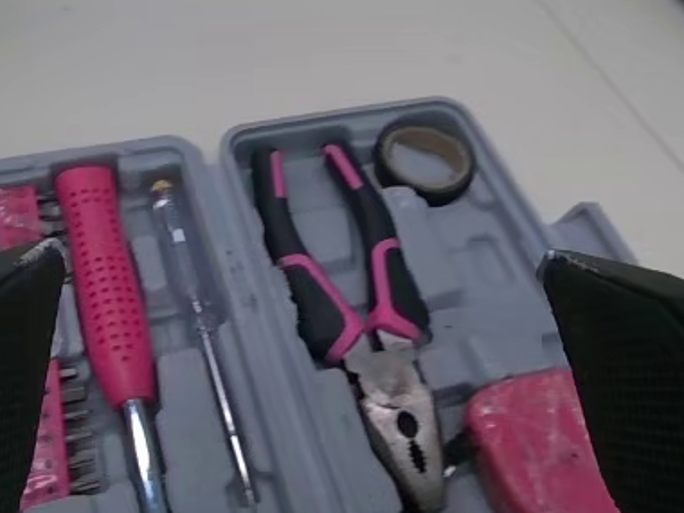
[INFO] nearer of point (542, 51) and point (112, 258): Point (112, 258)
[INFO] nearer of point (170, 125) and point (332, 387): Point (332, 387)
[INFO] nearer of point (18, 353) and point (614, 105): Point (18, 353)
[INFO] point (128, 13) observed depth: 361 mm
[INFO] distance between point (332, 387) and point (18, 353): 174 mm
